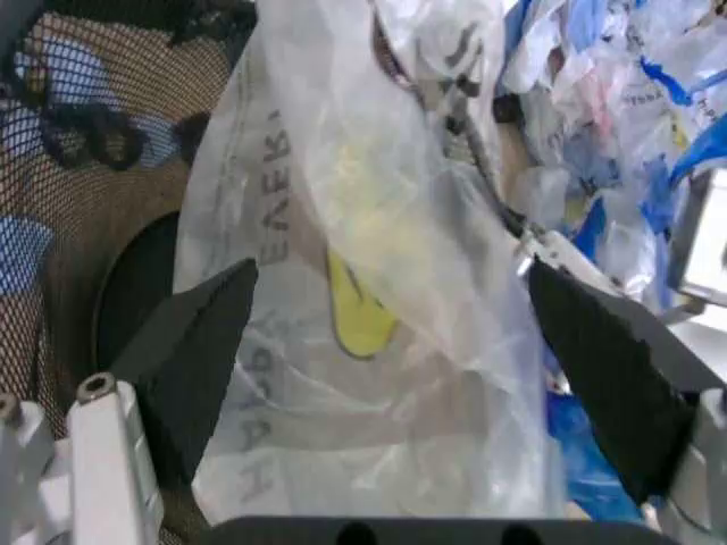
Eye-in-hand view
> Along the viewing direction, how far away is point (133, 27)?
Maybe 16.8 in.
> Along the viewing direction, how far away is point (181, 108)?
Maybe 17.4 in.
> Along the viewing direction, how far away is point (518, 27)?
Maybe 30.6 in.
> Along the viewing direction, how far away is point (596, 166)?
Maybe 28.8 in.
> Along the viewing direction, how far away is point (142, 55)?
Maybe 16.8 in.
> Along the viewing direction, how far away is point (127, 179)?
Maybe 15.5 in.
